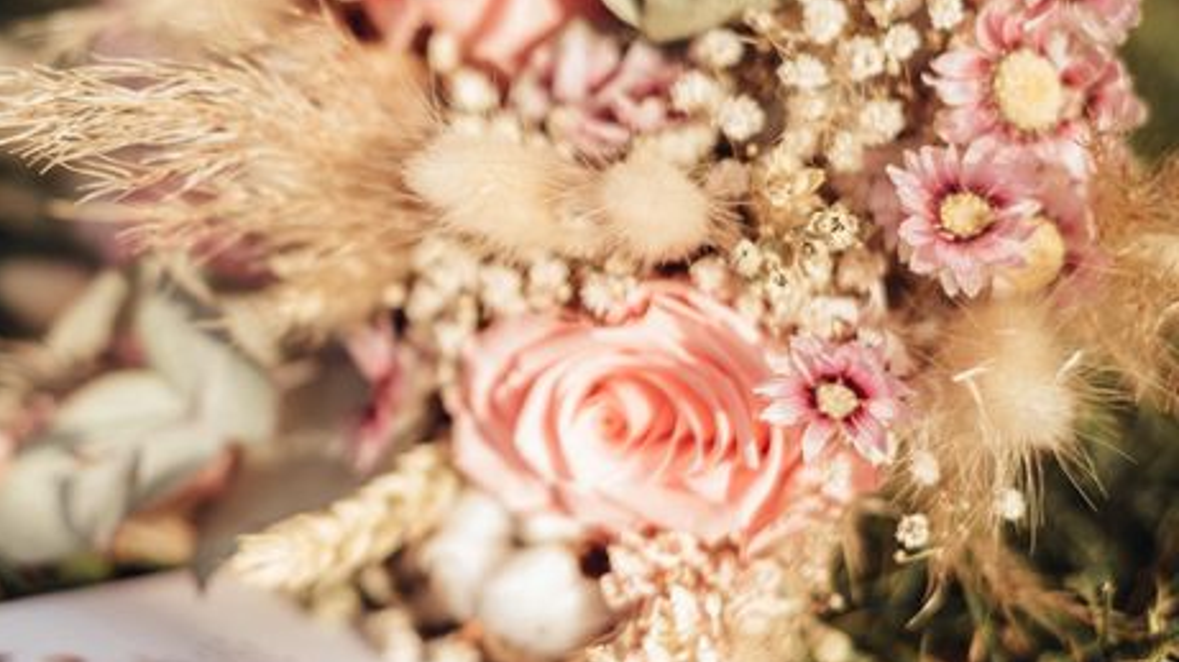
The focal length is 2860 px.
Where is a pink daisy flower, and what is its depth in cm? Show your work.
Pixel: (1019, 85)
Endpoints: (929, 67), (1085, 98)
Apparent span = √((1085 - 929)² + (98 - 67)²) = 159 px
Actual span ≈ 2.5 cm
Distance = focal length · actual span / apparent span = 2860 · 2.5 / 159 = 45.0 cm
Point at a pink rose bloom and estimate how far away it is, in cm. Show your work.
Pixel: (630, 420)
Endpoints: (459, 394), (799, 448)
Apparent span = √((799 - 459)² + (448 - 394)²) = 344 px
Actual span ≈ 5.6 cm
Distance = focal length · actual span / apparent span = 2860 · 5.6 / 344 = 46.6 cm
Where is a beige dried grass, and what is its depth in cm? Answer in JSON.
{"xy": [226, 157], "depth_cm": 47.4}
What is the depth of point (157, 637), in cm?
49.1
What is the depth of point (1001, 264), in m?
0.434
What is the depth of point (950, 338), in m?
0.448
